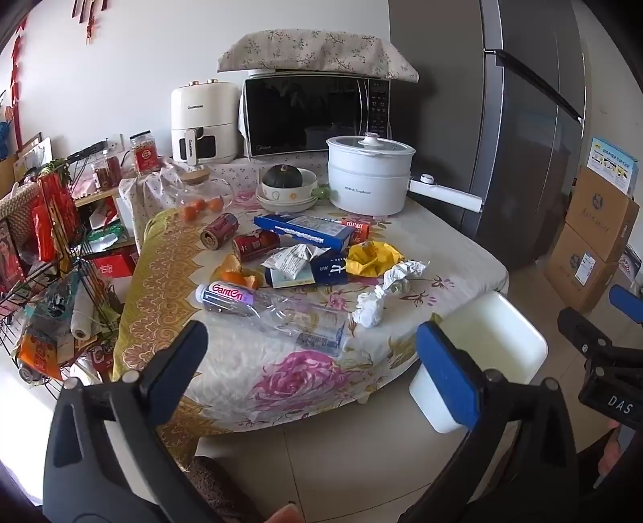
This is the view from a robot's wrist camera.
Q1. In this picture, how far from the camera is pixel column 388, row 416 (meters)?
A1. 0.478 m

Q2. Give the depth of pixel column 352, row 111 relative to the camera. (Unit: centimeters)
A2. 66.5 cm

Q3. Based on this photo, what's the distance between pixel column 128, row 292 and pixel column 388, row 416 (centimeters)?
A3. 63.7 cm

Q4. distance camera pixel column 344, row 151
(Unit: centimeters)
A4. 54.3 cm

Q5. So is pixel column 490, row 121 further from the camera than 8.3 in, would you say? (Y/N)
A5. Y

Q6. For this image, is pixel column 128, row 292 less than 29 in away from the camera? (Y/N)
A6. Y

